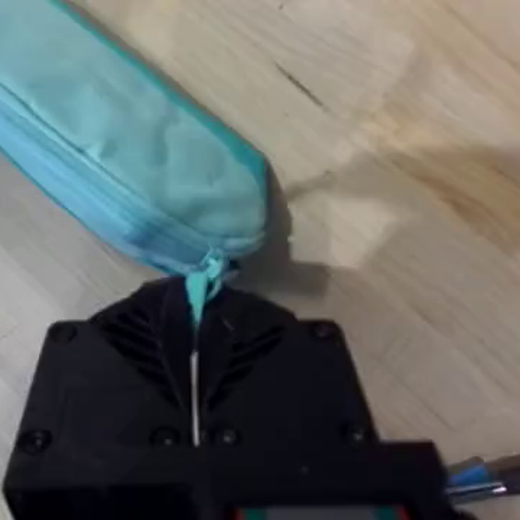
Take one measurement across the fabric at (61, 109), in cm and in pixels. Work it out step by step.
Real size ≈ 7.3 cm
Edges: (18, 166), (111, 44)
Apparent size = √((111 - 18)² + (166 - 44)²) = 153 px
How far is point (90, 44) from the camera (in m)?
0.242
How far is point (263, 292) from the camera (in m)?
0.277
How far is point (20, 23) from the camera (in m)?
0.230
